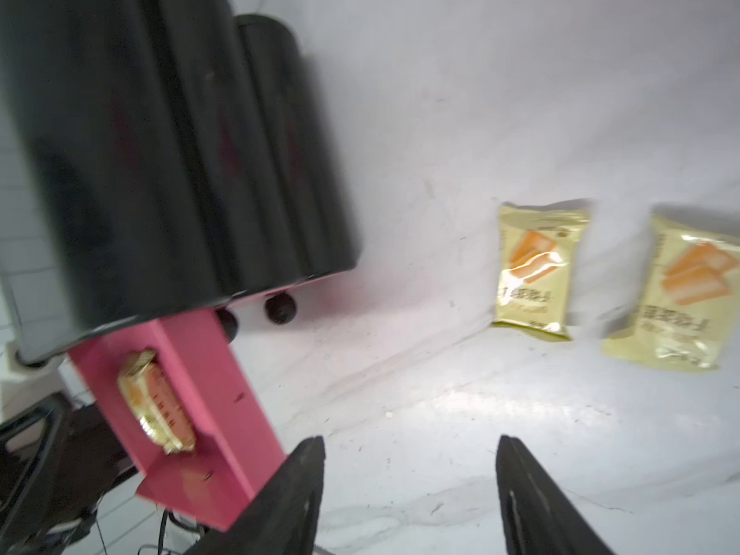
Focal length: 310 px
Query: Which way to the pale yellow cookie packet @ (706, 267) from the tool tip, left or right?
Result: Right
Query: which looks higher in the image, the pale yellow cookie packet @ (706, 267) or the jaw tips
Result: The pale yellow cookie packet @ (706, 267)
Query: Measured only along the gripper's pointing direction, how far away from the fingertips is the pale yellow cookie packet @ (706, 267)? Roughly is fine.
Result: 0.08 m
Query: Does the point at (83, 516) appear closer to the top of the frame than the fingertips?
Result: No
